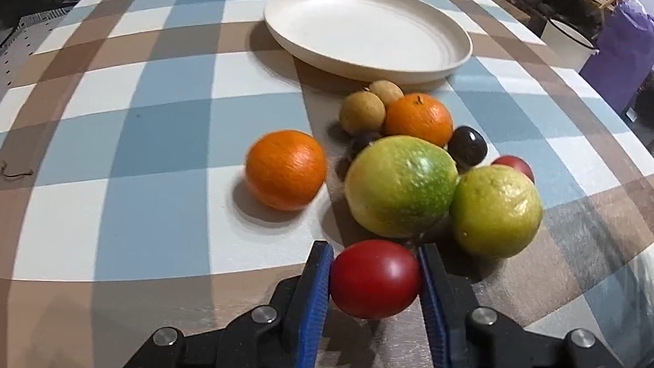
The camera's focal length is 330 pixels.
Operator: Who's closer to the camera, the checked tablecloth at (x=112, y=109) or the large round green-yellow citrus at (x=401, y=185)?
Robot: large round green-yellow citrus
Operator: If you measured straight from the dark glossy plum at (x=467, y=148) to the large round green-yellow citrus at (x=401, y=185) with a ruler, what would you get? Report lengths in centimeters. Leave out the unit.
Robot: 9.9
Operator: The orange at (x=285, y=169) — how wide is it in reality? Report lengths in centimeters. Leave out the unit.
Robot: 4.7
